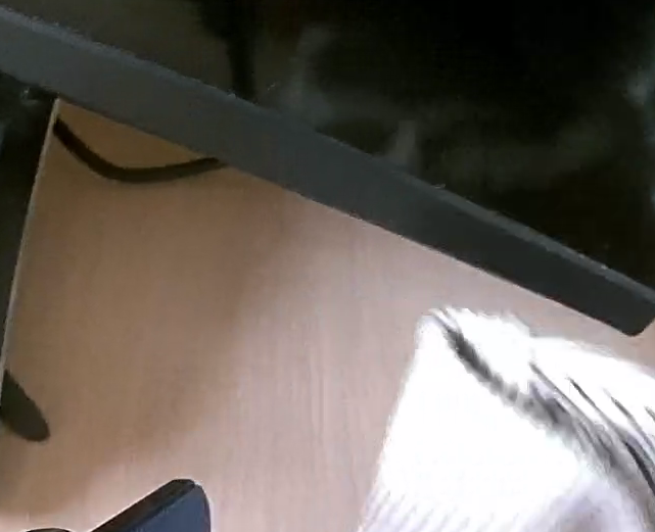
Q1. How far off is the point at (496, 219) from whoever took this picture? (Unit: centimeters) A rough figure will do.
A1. 20 centimeters.

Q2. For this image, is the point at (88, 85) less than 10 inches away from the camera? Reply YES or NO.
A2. YES.

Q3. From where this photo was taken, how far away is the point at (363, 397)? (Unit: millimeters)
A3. 278 millimeters.

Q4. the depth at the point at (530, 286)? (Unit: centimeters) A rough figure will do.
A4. 21 centimeters.

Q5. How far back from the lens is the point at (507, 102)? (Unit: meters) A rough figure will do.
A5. 0.17 meters.

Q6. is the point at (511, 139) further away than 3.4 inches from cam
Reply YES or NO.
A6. YES.

